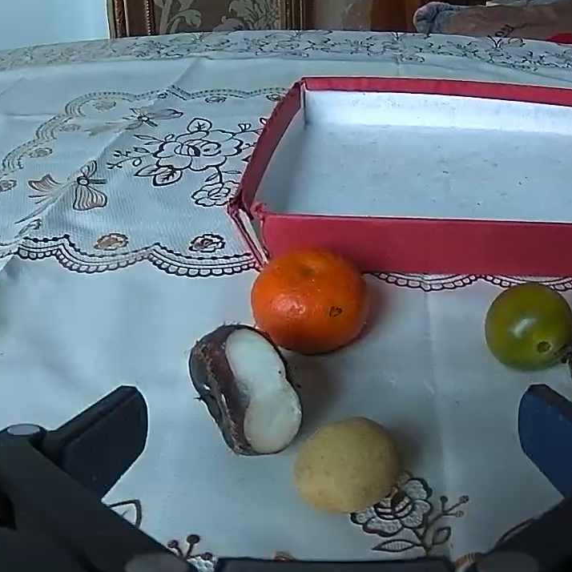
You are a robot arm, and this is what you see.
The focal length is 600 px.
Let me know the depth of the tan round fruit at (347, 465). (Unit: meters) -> It's 0.161 meters away.
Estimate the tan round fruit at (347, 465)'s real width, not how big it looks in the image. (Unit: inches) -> I'd say 1.2 inches.
